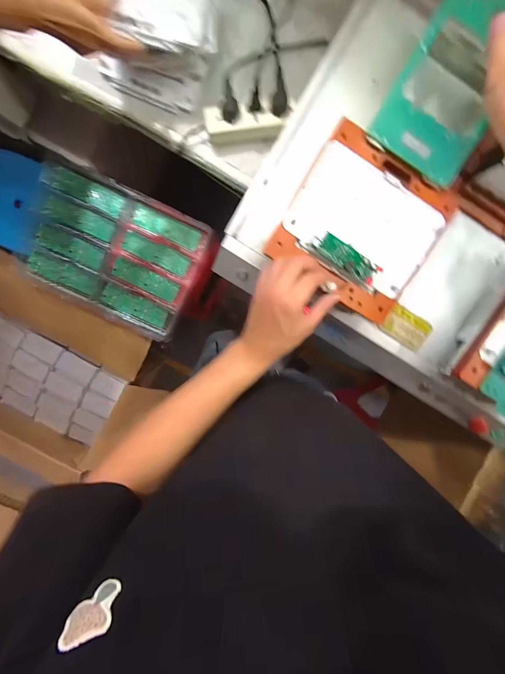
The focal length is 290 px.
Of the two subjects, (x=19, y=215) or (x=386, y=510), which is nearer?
(x=386, y=510)

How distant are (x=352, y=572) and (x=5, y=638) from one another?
0.270m

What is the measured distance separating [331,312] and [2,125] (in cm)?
95.6

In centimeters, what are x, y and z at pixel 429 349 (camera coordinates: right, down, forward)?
(29.5, 2.0, 48.9)

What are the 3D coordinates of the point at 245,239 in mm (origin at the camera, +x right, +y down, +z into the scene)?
(-10, -154, 463)

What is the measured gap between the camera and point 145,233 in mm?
849

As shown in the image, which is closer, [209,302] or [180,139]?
[180,139]

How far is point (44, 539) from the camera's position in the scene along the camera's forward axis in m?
0.249

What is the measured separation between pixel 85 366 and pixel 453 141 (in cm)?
127.5

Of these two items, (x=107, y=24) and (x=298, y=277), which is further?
(x=107, y=24)

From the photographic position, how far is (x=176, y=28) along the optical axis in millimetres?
454

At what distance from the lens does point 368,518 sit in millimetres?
303

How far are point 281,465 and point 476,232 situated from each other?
0.461m

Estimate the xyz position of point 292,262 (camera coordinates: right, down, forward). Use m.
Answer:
(0.049, -0.093, 0.364)

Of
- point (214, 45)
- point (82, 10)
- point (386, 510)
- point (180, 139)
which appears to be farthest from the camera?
point (180, 139)

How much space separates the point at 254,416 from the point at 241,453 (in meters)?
0.043

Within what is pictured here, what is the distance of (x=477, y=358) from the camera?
16.88 inches

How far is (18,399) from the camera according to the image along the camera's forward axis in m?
1.218

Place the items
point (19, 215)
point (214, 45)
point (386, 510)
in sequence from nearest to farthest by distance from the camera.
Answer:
point (386, 510) < point (214, 45) < point (19, 215)

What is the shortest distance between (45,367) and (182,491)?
115.2cm

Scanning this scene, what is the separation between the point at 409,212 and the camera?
40.4 cm

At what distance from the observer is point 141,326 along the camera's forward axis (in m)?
0.909

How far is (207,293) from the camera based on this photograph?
4.000 ft
